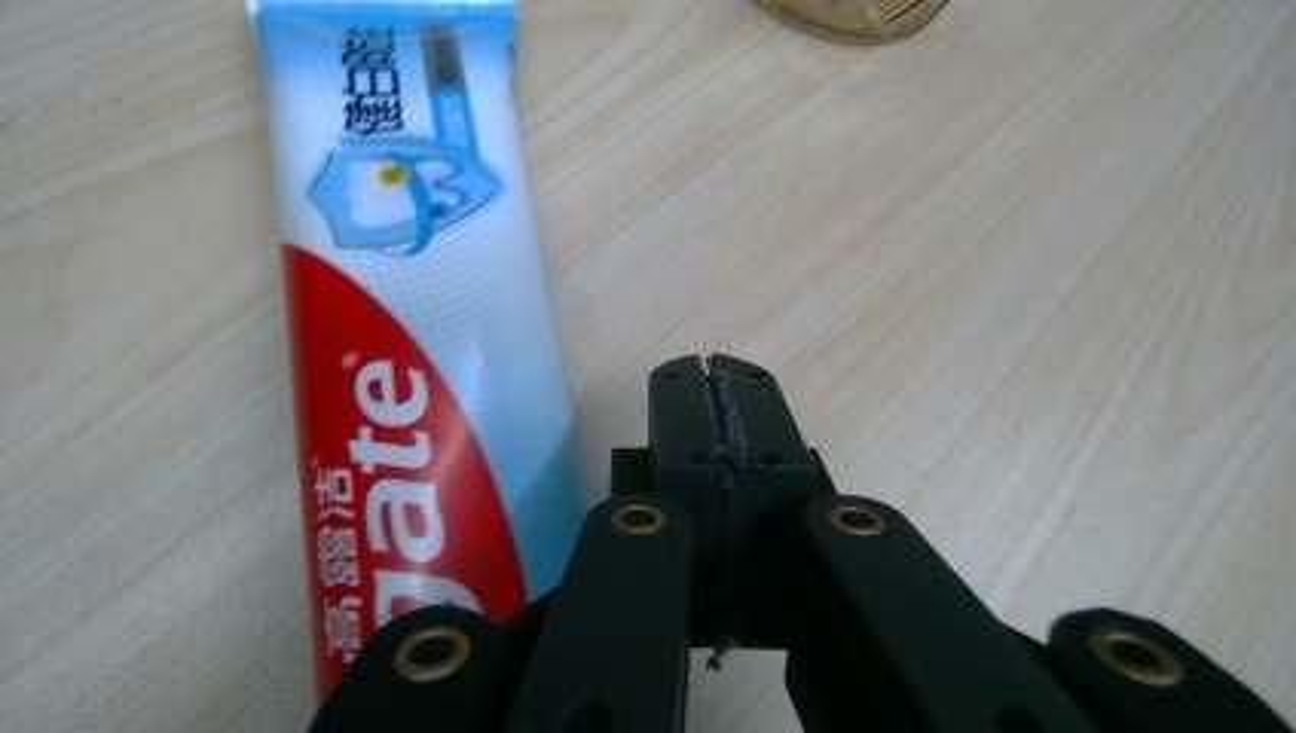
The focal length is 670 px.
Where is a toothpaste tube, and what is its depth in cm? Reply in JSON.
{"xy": [444, 487], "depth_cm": 9.6}
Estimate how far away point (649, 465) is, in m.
0.09
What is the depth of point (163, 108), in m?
0.14
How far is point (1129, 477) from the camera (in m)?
0.14
